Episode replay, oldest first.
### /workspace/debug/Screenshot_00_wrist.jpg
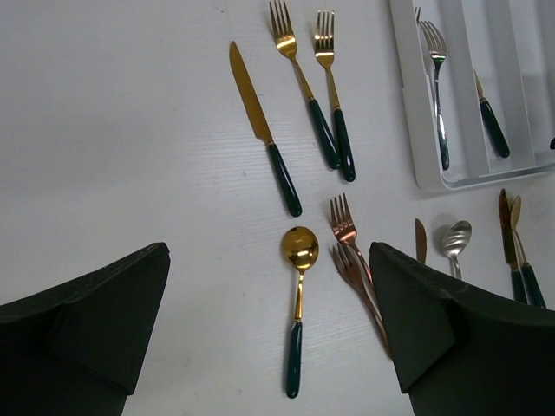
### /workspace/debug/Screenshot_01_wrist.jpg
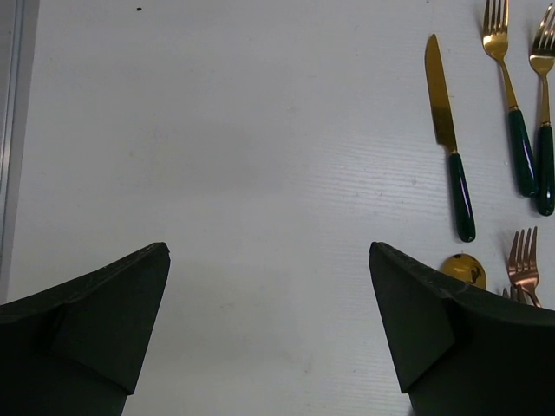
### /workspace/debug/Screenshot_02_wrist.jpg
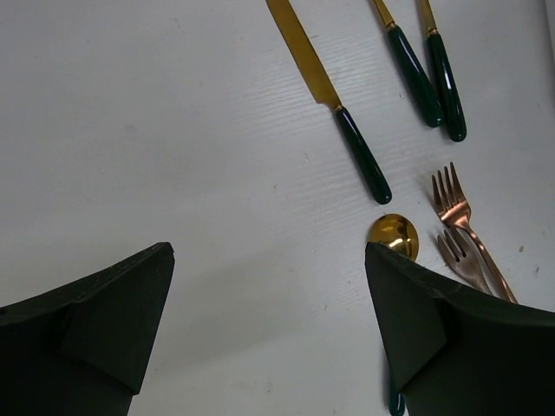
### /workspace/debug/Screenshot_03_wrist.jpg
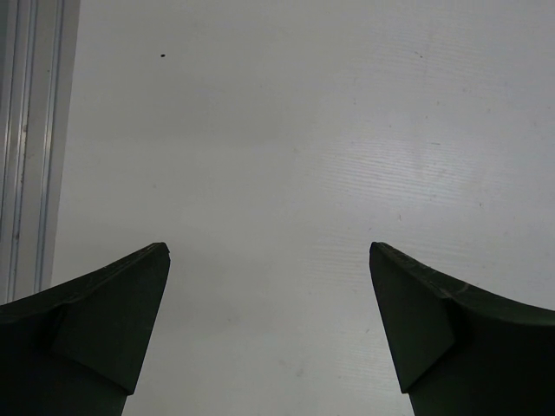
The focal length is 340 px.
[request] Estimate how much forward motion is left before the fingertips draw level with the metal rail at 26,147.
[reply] Roughly 8.4 inches
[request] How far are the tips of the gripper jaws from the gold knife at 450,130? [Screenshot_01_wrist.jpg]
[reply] Roughly 9.9 inches
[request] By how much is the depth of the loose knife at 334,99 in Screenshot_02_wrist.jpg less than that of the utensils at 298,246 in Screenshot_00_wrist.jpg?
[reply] 4.4 inches
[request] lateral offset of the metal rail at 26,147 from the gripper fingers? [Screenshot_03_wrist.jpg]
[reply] 11.0 inches to the left
